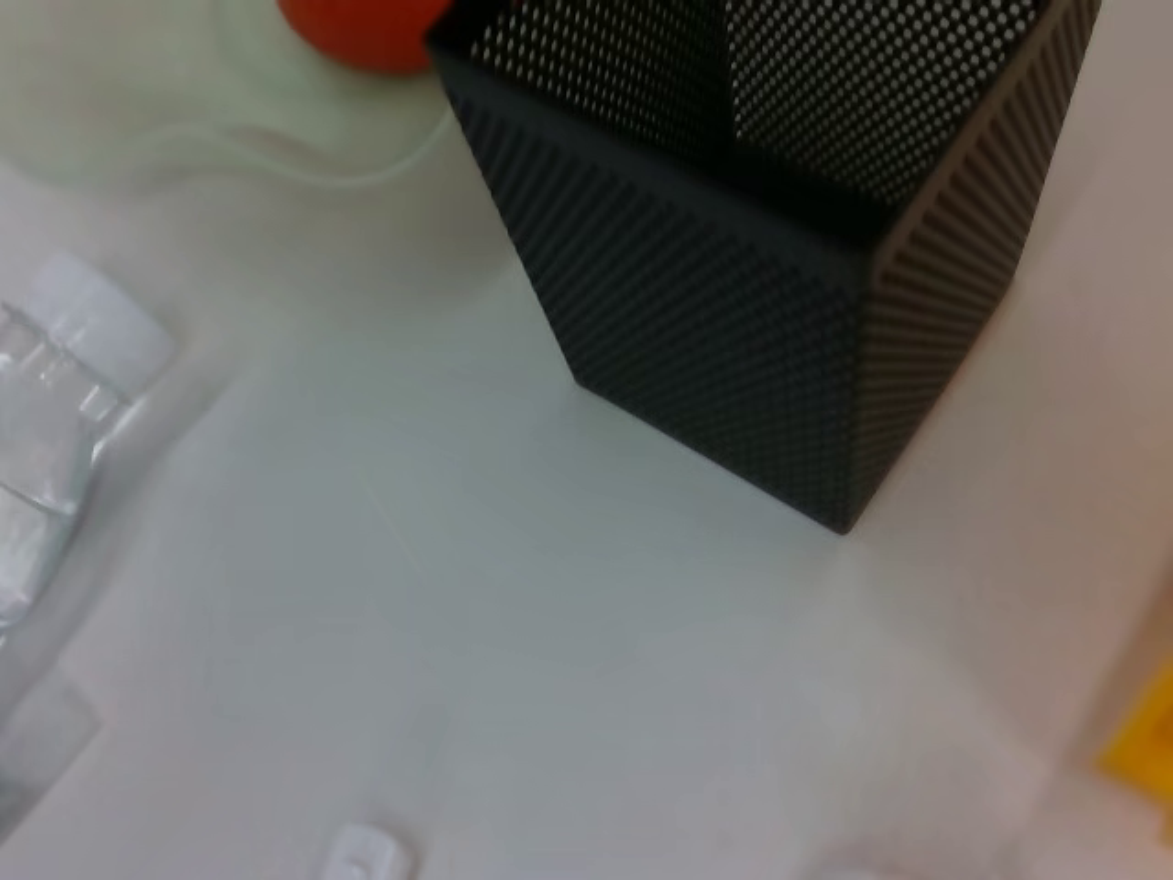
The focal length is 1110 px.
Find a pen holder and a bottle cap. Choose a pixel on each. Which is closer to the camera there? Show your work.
Pen holder: pixel (734, 277), depth ≈ 16.6 cm
Bottle cap: pixel (92, 323), depth ≈ 29.1 cm
Compare the depths: 16.6 < 29.1
Closer to the camera: pen holder
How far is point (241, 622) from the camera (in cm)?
25.1
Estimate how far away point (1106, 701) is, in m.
0.21
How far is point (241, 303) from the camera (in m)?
0.28
